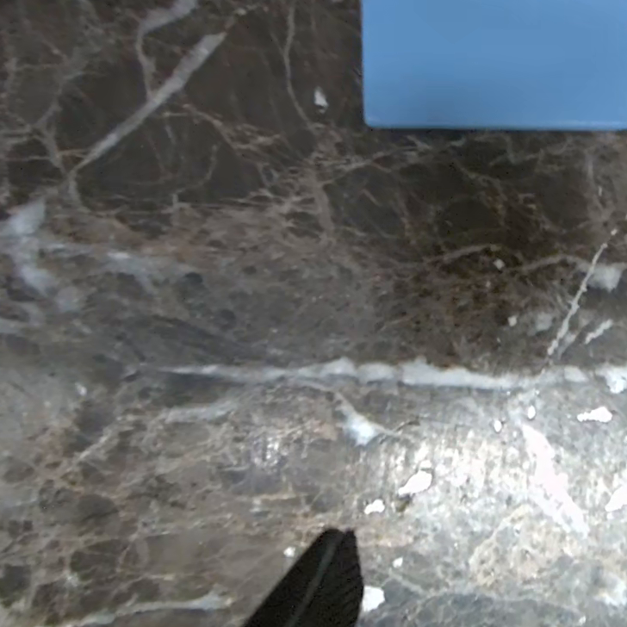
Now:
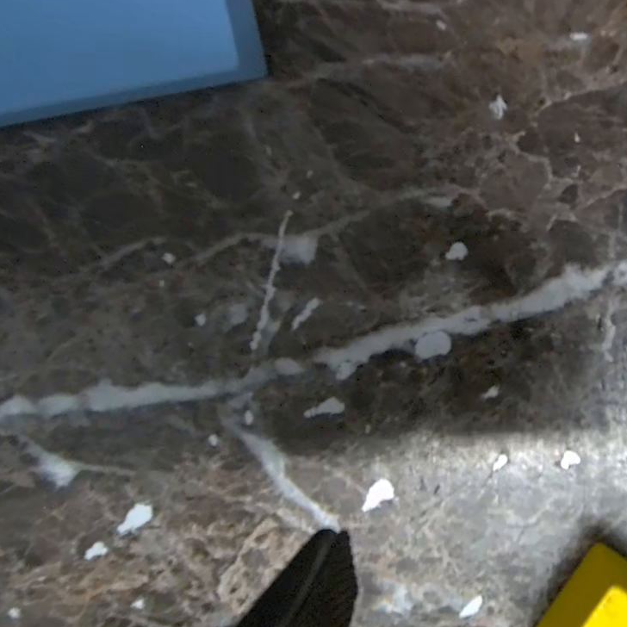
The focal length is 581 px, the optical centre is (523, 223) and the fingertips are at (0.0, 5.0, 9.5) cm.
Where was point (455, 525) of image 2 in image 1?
out of view
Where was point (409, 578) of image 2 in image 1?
out of view
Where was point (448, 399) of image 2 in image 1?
out of view
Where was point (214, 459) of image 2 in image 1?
[494, 443]
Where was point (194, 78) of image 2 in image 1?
[588, 128]
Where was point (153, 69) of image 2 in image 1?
[564, 115]
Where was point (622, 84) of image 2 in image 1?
out of view
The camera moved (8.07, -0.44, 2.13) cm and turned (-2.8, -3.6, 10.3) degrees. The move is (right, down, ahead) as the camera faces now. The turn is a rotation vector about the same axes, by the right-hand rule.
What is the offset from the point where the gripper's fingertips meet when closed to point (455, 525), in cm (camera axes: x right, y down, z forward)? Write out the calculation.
Same point in image 1: out of view, so can't triangulate
Depth by eye ≈ 13.7 cm
Right of the camera ≈ -1.6 cm
Down from the camera ≈ 6.7 cm
From the fingertips = (right, down, depth) - fingertips = (-1.6, 6.7, 13.7) - (0.0, 5.0, 9.5) = (-1.6, 1.7, 4.2) cm
Would the fingertips close on that exact spot? no
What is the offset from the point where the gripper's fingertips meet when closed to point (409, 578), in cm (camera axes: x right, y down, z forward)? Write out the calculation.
Same point in image 1: out of view, so can't triangulate
Depth by eye ≈ 13.8 cm
Right of the camera ≈ -2.7 cm
Down from the camera ≈ 7.9 cm
From the fingertips = (right, down, depth) - fingertips = (-2.7, 7.9, 13.8) - (0.0, 5.0, 9.5) = (-2.7, 2.9, 4.3) cm
Would the fingertips close on that exact spot? no
